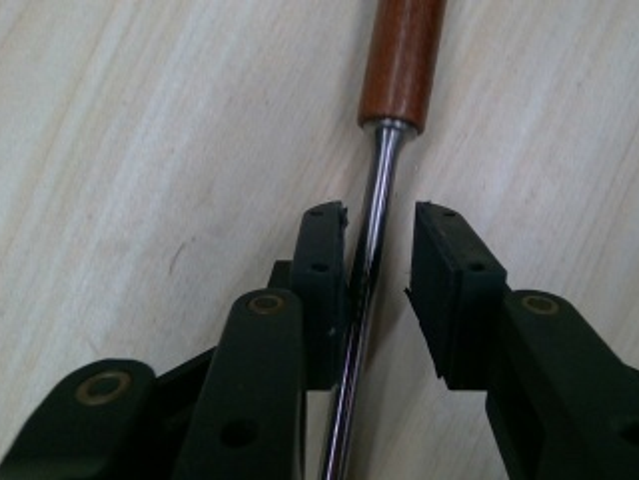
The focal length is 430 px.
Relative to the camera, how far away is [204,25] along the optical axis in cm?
12.4

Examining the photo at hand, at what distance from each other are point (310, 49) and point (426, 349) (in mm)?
90

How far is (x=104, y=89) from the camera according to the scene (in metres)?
0.124

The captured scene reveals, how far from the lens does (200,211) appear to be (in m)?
0.121

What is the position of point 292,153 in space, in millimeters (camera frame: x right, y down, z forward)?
(-7, -24, 122)

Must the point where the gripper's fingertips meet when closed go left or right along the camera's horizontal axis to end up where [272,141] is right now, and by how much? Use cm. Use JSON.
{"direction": "left", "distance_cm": 3.1}

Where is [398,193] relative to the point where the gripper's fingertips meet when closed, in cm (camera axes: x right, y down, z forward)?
(0.4, -2.0, 0.9)

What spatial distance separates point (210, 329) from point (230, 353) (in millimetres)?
59

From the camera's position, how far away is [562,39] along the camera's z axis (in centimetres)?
12.1

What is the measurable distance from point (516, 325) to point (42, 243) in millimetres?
120

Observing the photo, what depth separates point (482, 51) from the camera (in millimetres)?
122

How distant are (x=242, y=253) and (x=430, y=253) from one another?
0.180 ft

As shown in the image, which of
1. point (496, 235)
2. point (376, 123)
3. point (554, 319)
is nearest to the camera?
point (554, 319)

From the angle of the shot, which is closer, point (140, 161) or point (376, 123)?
point (376, 123)

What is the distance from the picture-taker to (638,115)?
0.119 meters

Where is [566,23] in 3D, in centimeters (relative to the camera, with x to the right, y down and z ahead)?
(7.2, -6.4, 12.1)

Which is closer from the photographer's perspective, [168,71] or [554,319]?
[554,319]

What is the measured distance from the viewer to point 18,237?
0.122 meters

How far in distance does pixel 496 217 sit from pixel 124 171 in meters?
0.104

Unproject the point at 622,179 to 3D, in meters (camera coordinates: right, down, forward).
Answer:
(0.087, -0.018, 0.118)

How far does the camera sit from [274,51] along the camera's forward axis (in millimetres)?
123

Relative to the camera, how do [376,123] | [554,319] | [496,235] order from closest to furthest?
[554,319] → [376,123] → [496,235]

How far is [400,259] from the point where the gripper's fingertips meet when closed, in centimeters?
0.7

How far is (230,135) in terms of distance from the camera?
12.2cm

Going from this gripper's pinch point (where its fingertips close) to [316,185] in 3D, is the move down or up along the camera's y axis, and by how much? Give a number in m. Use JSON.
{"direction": "up", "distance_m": 0.022}

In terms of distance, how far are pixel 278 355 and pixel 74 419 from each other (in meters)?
0.027

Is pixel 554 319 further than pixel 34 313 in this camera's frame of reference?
No
